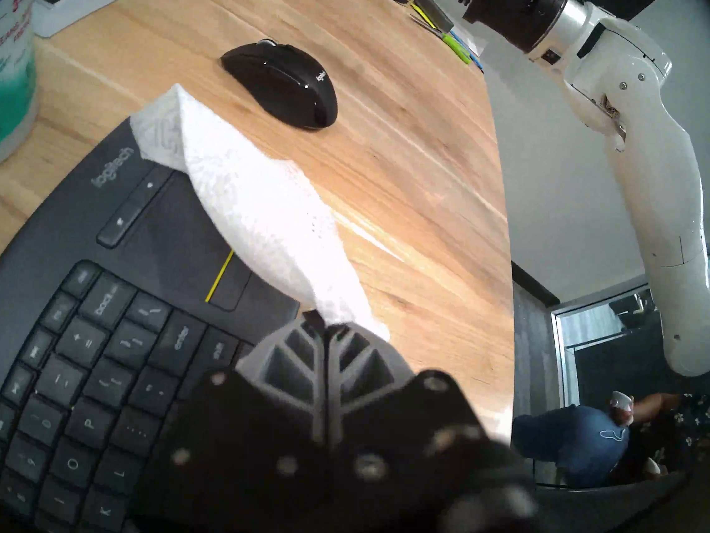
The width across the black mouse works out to 0.059 m.
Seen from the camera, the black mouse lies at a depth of 0.232 m.
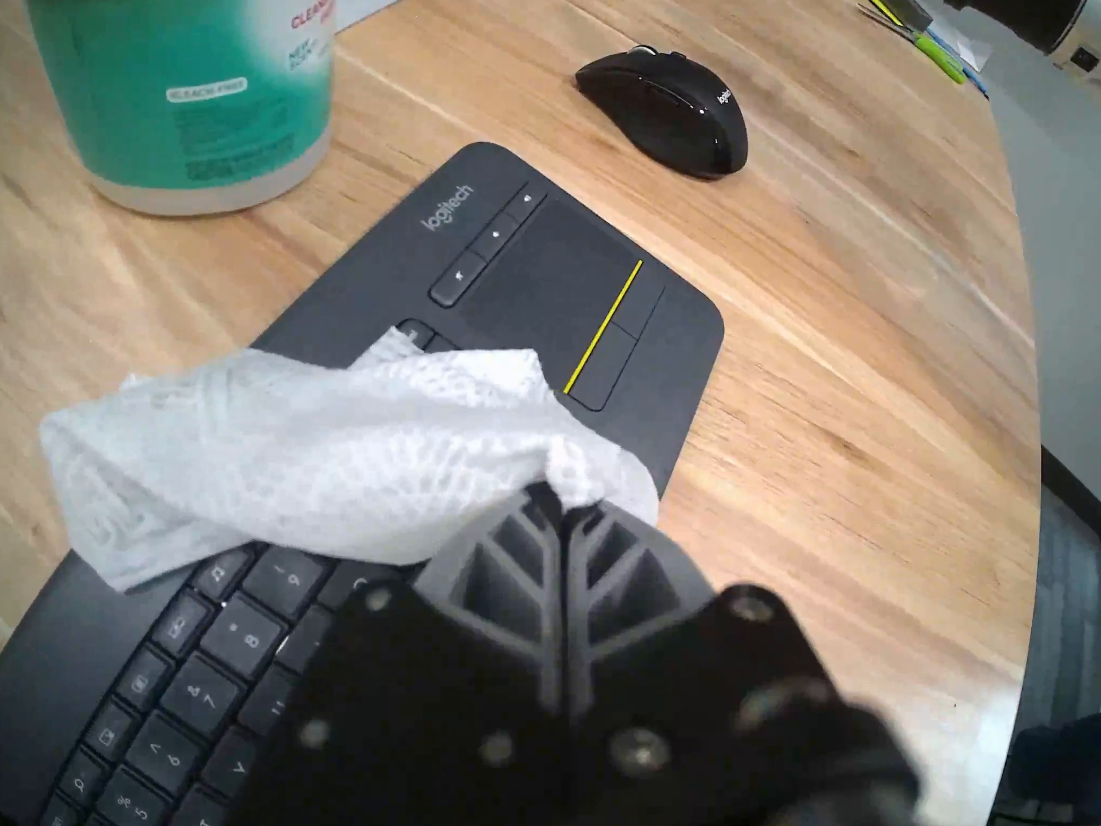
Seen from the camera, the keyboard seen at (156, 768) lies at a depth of 0.095 m.
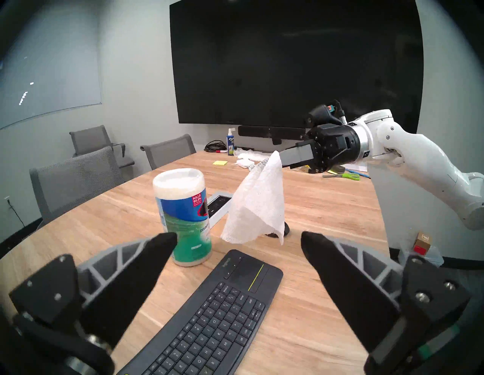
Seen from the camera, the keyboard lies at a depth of 0.269 m.
